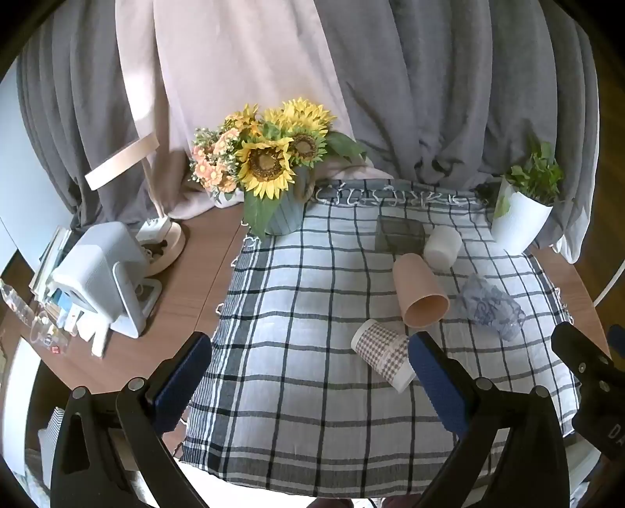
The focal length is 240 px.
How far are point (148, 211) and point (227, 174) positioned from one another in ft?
1.551

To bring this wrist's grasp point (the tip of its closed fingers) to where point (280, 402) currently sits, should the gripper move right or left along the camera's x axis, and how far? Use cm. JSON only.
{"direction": "left", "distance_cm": 3.8}

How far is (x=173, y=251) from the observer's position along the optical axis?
1.605 feet

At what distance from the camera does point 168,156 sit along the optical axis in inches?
21.06

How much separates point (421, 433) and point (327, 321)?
22.1 centimetres

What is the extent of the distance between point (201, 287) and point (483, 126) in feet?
2.242

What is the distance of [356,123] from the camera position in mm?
509

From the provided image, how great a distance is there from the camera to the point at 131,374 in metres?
0.309

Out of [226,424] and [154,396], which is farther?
[226,424]

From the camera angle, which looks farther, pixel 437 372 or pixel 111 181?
pixel 111 181

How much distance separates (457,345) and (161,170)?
0.785 m

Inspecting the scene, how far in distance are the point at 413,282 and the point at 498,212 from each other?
10.45 inches

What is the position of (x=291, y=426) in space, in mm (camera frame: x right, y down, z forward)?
(-23, 206, 257)

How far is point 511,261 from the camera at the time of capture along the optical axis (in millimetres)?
397

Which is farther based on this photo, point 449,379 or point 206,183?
point 206,183

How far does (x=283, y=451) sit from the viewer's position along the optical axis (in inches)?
9.20

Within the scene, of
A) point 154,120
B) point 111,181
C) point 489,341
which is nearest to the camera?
point 489,341

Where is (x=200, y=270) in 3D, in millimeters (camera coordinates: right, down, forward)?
(-233, 11, 474)

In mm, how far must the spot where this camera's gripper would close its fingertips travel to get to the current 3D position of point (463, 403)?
90

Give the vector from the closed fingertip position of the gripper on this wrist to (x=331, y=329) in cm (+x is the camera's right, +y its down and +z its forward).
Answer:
(3.4, 6.2, 22.2)

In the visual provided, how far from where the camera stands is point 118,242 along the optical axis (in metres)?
0.303

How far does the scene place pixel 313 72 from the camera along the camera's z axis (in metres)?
0.361

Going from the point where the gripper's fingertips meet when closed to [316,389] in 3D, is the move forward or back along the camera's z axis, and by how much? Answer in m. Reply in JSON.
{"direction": "forward", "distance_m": 0.161}

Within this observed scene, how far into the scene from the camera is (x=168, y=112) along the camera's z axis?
45.3 cm

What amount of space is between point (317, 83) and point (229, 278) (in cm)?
43.2

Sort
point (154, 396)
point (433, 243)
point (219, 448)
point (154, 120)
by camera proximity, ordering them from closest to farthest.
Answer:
point (154, 396) → point (219, 448) → point (433, 243) → point (154, 120)

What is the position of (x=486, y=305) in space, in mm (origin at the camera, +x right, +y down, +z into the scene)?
(262, 59, 282)
